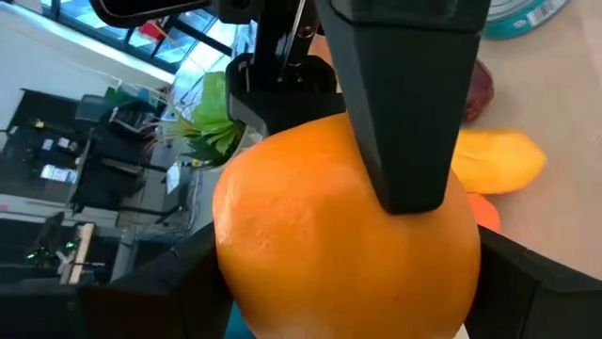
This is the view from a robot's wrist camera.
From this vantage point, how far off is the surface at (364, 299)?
~0.063 m

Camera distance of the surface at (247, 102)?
~0.134 m

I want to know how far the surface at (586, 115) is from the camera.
~0.209 m

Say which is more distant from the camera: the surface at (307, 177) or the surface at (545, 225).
The surface at (545, 225)

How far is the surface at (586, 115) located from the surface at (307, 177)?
~0.246 m

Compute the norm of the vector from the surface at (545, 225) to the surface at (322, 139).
~0.214 m

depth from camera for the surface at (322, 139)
~0.069 m

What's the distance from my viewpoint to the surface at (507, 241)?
~0.078 m

